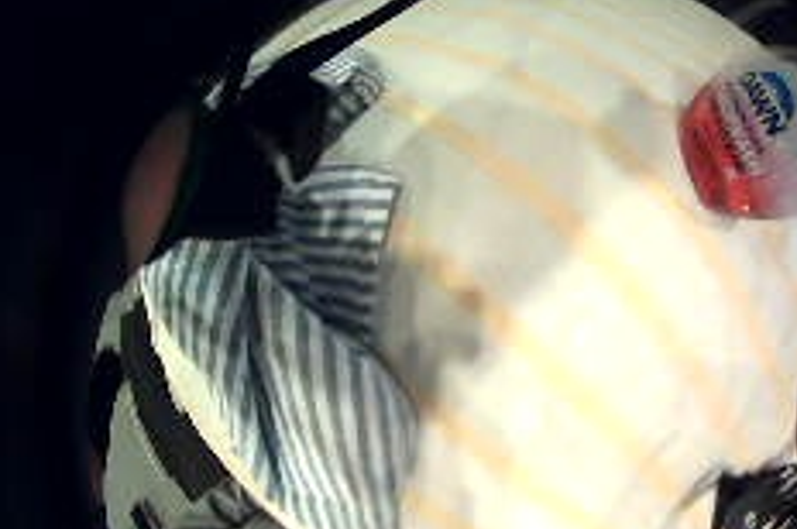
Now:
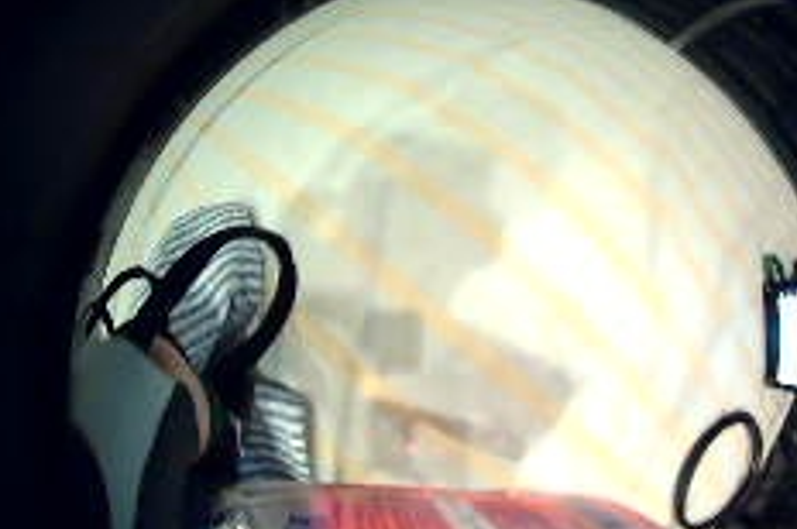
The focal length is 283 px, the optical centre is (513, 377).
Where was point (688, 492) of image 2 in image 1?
out of view
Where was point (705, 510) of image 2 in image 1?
out of view
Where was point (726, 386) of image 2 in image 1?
out of view
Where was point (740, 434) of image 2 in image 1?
out of view
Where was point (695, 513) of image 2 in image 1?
out of view
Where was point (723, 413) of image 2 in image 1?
out of view
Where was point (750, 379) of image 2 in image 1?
out of view
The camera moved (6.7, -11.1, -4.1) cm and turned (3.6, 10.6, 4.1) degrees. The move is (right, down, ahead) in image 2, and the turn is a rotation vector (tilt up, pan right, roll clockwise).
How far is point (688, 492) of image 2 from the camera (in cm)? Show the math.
In image 1: out of view, so can't triangulate
Estimated depth: about 26.3 cm
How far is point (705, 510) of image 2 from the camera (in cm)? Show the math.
In image 1: out of view, so can't triangulate
Estimated depth: about 28.4 cm
